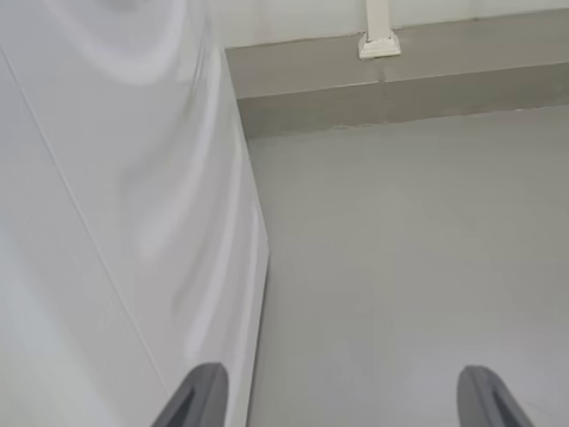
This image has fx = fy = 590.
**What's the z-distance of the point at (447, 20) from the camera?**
Estimated at 108.0 centimetres.

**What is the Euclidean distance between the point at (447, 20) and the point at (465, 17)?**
~3.2 centimetres

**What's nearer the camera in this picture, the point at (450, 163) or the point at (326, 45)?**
That's the point at (450, 163).

